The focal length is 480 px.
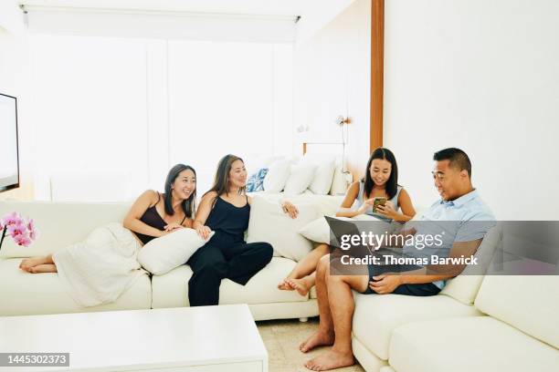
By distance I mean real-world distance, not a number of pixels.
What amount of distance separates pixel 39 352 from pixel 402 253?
5.81 feet

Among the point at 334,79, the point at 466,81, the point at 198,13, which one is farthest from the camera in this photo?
the point at 198,13

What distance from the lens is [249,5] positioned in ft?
21.8

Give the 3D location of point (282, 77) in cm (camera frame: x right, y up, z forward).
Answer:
(5, 175, 774)

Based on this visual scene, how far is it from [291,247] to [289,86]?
4983mm

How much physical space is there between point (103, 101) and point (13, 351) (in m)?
6.17

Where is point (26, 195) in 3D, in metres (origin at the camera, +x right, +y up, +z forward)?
(-3.46, -0.13, 6.54)

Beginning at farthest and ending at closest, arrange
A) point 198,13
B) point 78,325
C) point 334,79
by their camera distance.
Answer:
point 198,13
point 334,79
point 78,325

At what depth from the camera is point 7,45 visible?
5.82 metres

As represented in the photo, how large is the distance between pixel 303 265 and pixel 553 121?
1543 mm

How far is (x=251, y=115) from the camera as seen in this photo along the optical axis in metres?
7.77

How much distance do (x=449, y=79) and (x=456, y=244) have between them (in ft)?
4.64

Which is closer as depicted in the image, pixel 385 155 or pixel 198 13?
pixel 385 155

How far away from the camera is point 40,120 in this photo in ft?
23.4

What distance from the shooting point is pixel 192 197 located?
123 inches

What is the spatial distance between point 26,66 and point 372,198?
5822mm

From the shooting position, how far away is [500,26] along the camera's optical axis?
2.71 metres

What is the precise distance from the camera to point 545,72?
2.39 meters

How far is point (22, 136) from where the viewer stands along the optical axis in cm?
643

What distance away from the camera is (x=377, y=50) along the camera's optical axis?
13.6 ft

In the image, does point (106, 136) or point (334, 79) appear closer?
point (334, 79)

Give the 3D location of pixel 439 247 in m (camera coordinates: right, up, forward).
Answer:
(0.79, -0.30, 2.35)

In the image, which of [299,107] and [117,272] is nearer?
[117,272]
